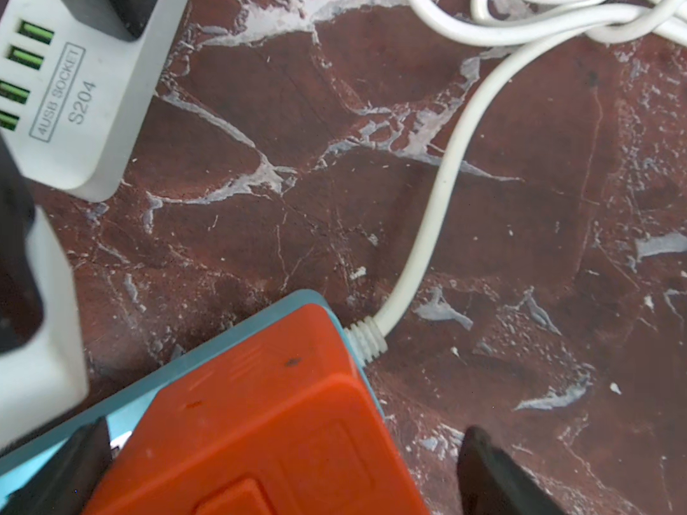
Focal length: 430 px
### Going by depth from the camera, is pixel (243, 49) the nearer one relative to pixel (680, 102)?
yes

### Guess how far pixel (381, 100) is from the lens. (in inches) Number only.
7.6

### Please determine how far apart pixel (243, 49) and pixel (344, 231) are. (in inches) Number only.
3.4

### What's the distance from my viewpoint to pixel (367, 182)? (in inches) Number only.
7.5

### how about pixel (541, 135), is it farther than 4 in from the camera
yes

